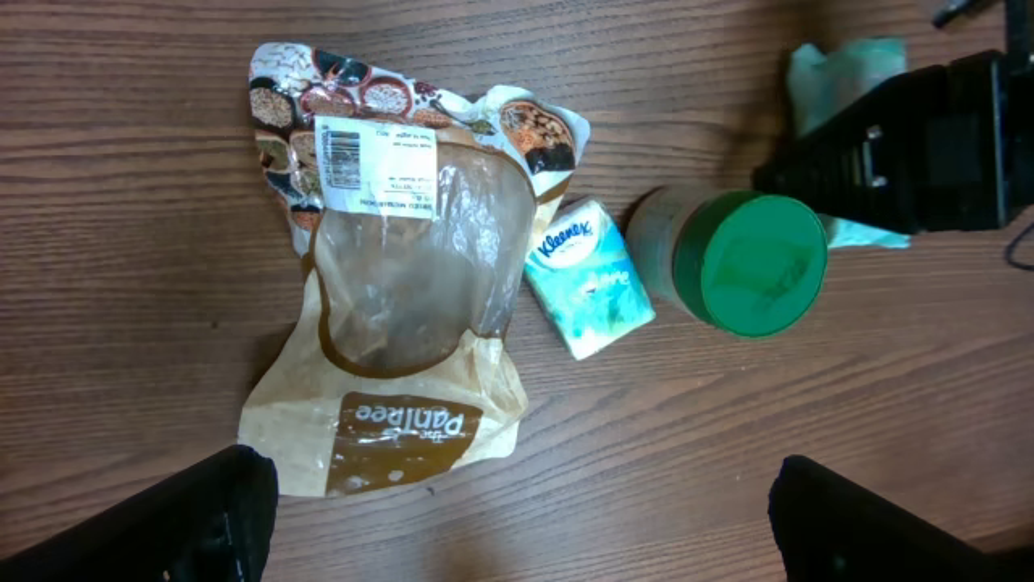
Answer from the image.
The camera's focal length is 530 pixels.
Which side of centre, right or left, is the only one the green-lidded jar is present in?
right
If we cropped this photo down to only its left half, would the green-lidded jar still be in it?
no
